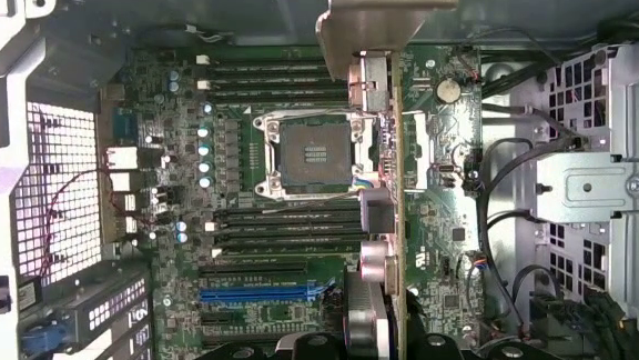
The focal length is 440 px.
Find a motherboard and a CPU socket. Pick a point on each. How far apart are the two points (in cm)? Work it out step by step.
Motherboard: at (249, 148), depth ≈ 36.4 cm
CPU socket: at (315, 148), depth ≈ 36.4 cm
Offset across the image ≈ 5.5 cm
Depth offset = 36.4 - 36.4 = 0.0 cm
Straight-line distance = √(offset across the image² + depth offset²) = √(5.5² + 0.0²) = 5.5 cm
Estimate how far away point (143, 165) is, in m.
0.35
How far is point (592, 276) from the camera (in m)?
0.32
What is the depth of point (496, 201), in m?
0.38
